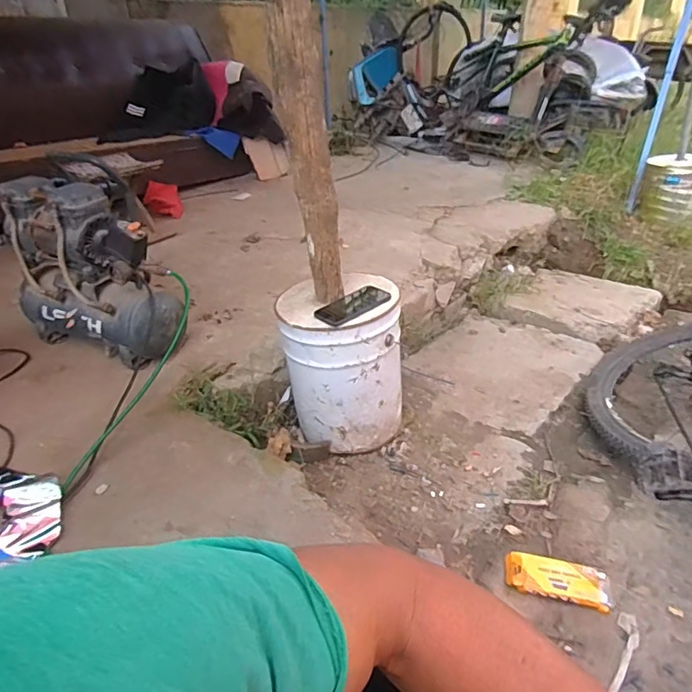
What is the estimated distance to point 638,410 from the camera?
1401 millimetres

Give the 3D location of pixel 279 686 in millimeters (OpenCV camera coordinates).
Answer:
(-27, 141, 210)

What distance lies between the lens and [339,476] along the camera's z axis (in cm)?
121.8

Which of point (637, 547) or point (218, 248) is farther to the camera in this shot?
point (218, 248)

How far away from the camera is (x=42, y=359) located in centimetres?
132.8

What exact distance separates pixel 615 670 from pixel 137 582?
0.943 m

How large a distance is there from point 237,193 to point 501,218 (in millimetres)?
1350

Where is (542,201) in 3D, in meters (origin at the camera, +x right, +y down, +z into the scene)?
(0.969, -0.713, 2.517)

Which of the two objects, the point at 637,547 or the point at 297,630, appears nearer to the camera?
the point at 297,630

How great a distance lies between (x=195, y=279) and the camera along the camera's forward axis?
69.58 inches

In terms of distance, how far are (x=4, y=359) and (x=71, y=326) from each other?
8.21 inches

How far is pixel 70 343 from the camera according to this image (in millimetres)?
1350

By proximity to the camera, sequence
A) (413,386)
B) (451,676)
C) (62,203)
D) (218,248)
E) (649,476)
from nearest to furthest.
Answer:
(451,676) < (649,476) < (62,203) < (413,386) < (218,248)

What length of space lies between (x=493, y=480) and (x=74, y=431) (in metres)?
0.949

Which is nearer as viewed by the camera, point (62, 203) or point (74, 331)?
point (62, 203)

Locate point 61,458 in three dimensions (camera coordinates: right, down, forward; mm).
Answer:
(-577, 228, 1031)

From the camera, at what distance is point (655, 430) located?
1.338m

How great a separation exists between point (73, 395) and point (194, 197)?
1.630 m

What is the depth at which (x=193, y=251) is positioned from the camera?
6.540ft

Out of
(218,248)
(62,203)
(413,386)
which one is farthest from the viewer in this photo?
(218,248)

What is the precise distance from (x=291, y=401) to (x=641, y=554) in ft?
2.837

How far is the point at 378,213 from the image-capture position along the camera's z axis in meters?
2.316

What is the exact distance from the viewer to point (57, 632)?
0.509ft
